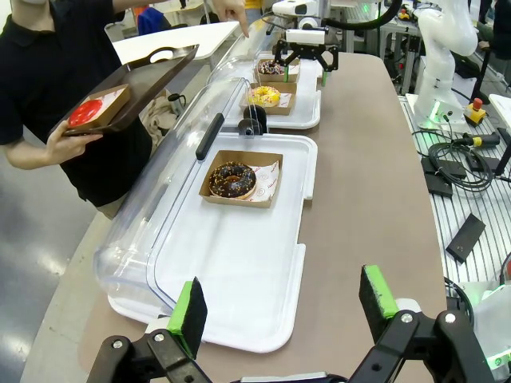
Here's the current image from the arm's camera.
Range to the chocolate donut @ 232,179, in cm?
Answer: Roughly 56.1 centimeters.
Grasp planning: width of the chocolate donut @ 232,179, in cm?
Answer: Probably around 9.1 centimeters.
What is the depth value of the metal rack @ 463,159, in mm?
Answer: About 763 millimeters.
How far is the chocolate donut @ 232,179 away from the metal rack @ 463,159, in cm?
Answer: About 75.0 centimeters, straight-line.
